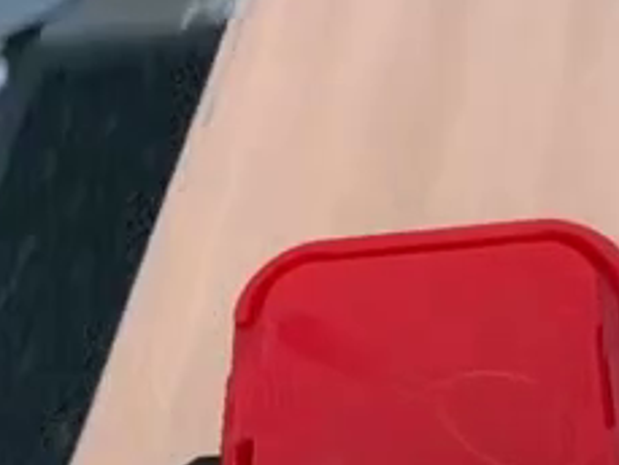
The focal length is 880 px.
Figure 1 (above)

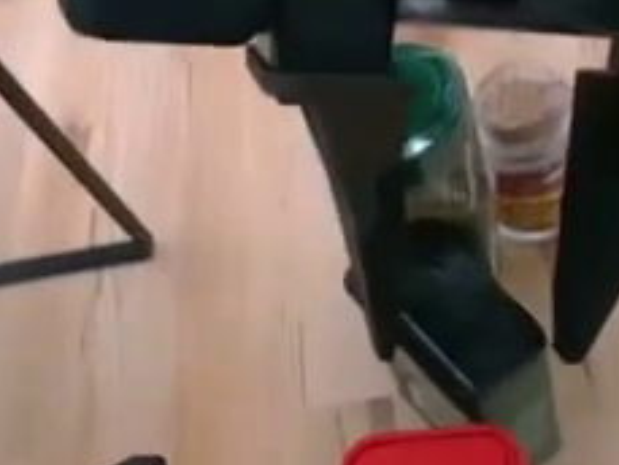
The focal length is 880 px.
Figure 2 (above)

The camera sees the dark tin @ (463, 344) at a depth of 23 centimeters.
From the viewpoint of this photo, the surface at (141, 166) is 42 centimeters away.
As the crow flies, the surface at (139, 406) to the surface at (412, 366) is 15 centimeters.
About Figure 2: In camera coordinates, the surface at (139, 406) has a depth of 35 centimeters.
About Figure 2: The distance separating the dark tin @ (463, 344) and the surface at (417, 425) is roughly 9 centimeters.
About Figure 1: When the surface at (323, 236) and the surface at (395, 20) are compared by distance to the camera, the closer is the surface at (323, 236).
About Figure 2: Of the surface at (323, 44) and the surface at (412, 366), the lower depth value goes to the surface at (323, 44).
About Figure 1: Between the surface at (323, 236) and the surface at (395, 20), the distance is 8 centimeters.
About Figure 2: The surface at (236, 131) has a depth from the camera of 42 centimeters.
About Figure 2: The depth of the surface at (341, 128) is 18 centimeters.
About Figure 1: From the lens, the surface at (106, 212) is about 72 centimeters away.
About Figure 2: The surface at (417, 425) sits 31 centimeters from the camera.
